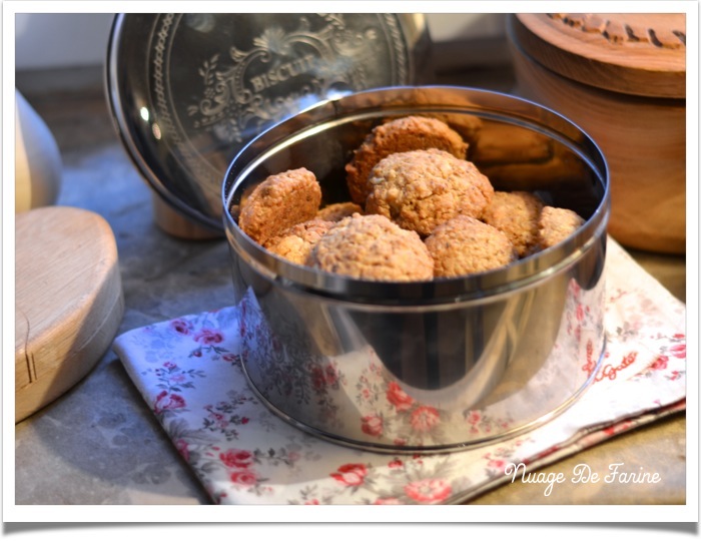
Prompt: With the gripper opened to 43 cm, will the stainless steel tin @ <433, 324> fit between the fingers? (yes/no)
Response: Yes.

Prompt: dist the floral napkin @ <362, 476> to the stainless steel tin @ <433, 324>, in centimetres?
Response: 8.6

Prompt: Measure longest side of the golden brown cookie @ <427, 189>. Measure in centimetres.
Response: 6.2

